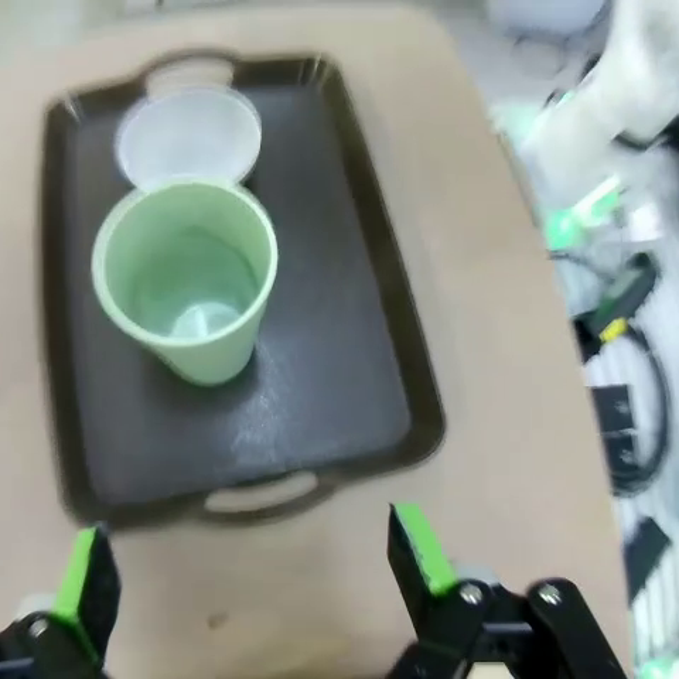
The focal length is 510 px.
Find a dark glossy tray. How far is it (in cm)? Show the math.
Location: (335, 399)
Opposite edges: (44, 313), (399, 260)
Size in the image = √((399 - 44)² + (313 - 260)²) = 359 px
Real size ≈ 28.6 cm
Distance = focal length · real size / size in the image = 510 · 28.6 / 359 = 40.6 cm
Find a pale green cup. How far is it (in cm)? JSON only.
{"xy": [184, 253], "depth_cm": 31.7}
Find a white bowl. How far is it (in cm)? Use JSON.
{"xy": [190, 133], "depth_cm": 42.2}
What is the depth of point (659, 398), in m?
0.57
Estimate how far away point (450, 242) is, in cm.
44.0
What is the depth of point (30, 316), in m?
0.39
